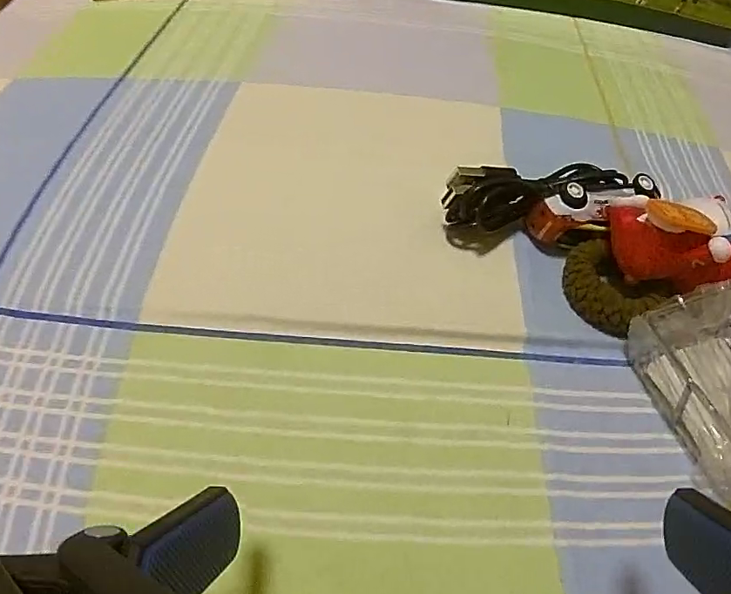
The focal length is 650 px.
Estimate depth: the checked tablecloth seen at (295, 236). Give it in cm. Roughly is fine. Spell it out.
Twenty-six centimetres
Along the viewing direction, how far away is the toy car seen at (570, 205)? Give it in cm. Roughly is fine. Spell it out.
Twenty-five centimetres
What's the camera depth reading for the red plush toy seen at (679, 245)? Give it in cm. Roughly is fine. Spell it out.
Twenty-two centimetres
Along the viewing direction, how far away is the surface at (546, 359)? Give it in cm. Roughly is fine. Spell it out.
Twenty-three centimetres
Is the surface at (130, 349) or is the surface at (509, 567) the farther one from the camera?
The surface at (130, 349)
Where along the depth axis is the surface at (544, 478), counting from the camera? Give it in cm. Roughly is fine. Spell it out.
Twenty centimetres
Does the surface at (385, 401) lie beyond 52 centimetres of the camera? Answer yes or no.
No
